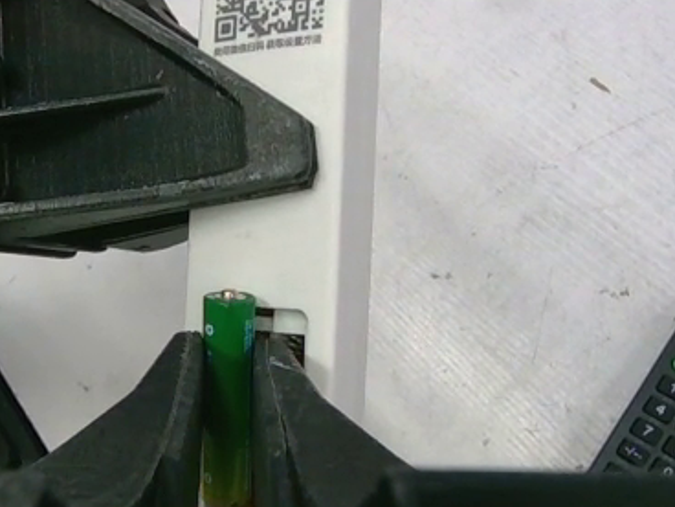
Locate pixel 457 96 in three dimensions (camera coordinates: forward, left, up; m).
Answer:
(0.407, -0.064, 0.086)

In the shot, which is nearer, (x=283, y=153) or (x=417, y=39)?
(x=283, y=153)

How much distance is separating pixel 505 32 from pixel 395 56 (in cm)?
6.1

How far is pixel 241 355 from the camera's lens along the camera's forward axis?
5.38 inches

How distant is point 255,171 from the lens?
5.45 inches

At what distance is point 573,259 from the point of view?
36.0 cm

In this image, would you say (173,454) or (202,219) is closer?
(173,454)

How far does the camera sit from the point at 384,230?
385 millimetres

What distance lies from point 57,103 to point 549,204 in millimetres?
278

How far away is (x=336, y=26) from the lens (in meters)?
0.142

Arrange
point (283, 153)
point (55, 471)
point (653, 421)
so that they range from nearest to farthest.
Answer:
point (55, 471)
point (283, 153)
point (653, 421)

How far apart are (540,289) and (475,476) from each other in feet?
1.098

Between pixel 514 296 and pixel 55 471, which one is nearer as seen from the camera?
pixel 55 471

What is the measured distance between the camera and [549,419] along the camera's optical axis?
1.097ft

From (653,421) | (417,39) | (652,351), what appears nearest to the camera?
(653,421)

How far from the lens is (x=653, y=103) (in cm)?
38.3

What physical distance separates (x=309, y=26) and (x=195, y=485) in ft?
0.293

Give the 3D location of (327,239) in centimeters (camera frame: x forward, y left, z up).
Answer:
(14.0, 0.2, 0.3)

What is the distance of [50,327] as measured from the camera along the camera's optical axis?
15.94 inches

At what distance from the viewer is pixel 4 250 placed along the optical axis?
7.05 inches

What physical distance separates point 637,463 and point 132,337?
0.824ft

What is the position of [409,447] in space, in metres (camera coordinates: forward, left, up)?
(0.341, -0.033, -0.090)

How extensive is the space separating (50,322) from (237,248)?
0.301m
